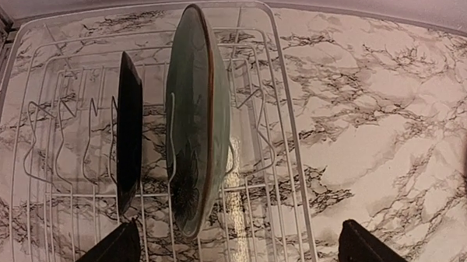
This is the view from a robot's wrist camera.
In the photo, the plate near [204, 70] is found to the left of the gripper.
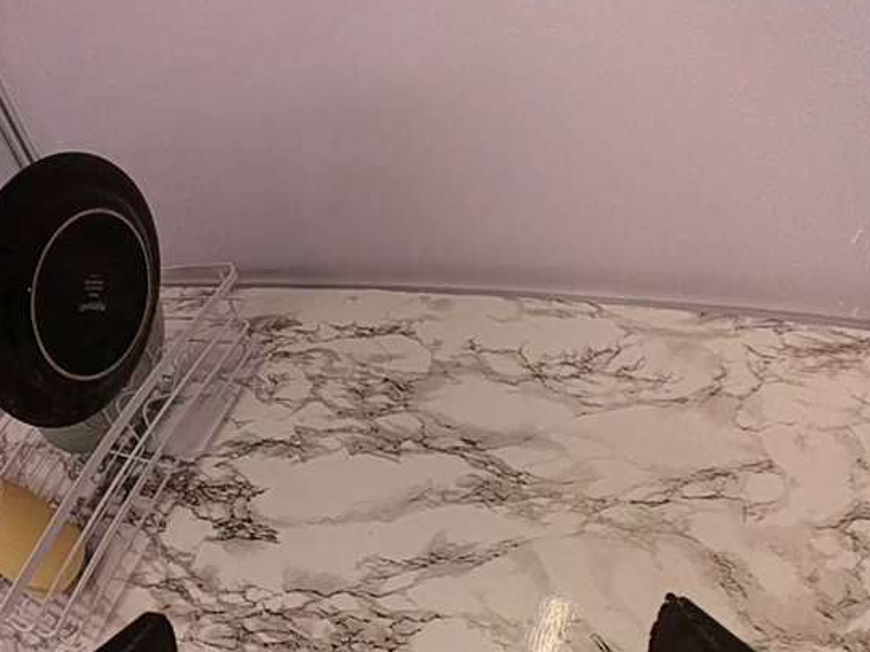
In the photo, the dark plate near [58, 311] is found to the left of the gripper.
